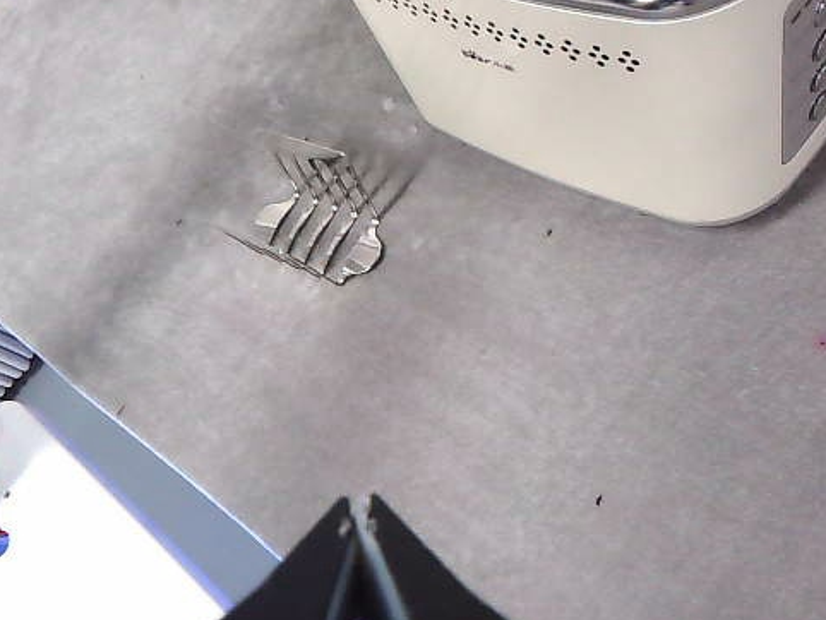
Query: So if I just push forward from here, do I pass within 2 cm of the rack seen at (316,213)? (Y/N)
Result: N
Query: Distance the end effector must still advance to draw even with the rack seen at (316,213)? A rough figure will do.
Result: The rack seen at (316,213) is 45 cm ahead.
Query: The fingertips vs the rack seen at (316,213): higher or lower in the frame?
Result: The fingertips are lower in the frame.
